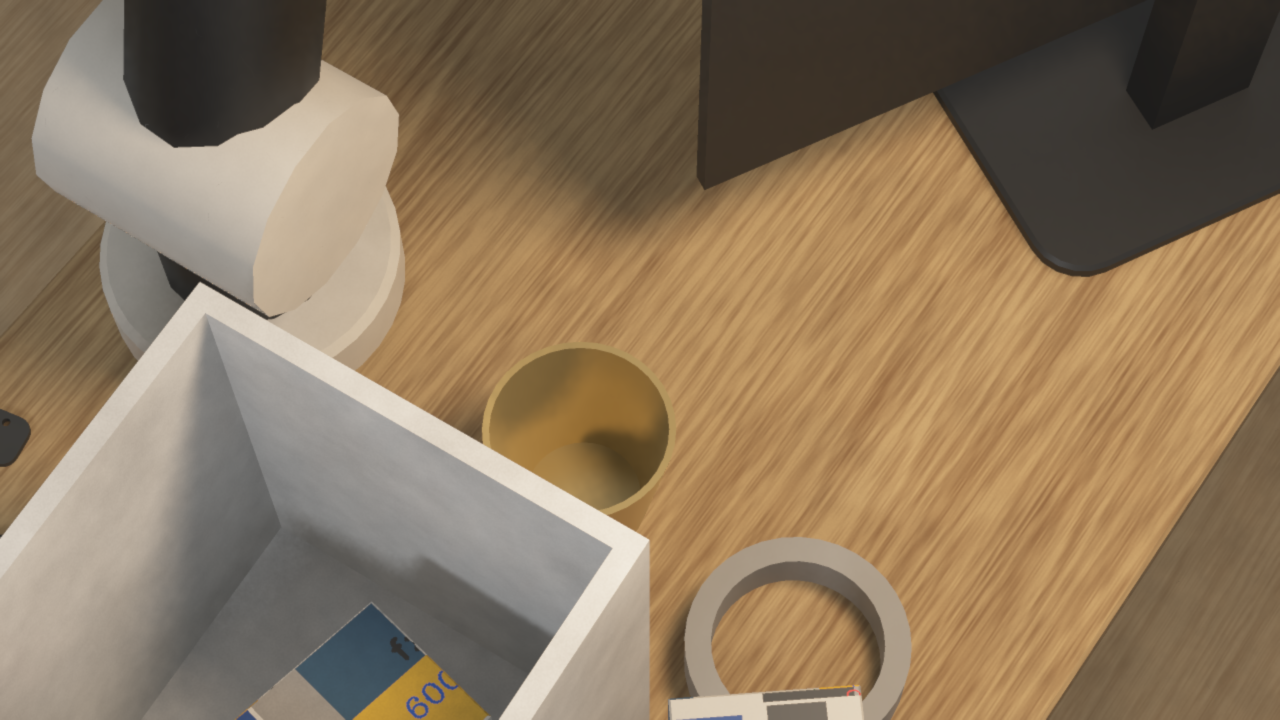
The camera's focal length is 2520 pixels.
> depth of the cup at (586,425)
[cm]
115
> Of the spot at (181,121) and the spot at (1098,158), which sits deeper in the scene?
spot at (1098,158)
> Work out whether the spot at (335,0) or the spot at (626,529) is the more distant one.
spot at (335,0)
